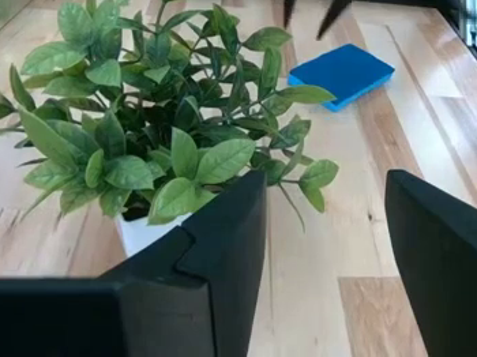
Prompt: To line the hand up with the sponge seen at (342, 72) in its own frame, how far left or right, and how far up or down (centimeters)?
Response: Right 4.3 centimeters, then down 5.8 centimeters.

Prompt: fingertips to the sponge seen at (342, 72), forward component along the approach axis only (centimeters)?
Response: Approx. 34.4 centimeters.

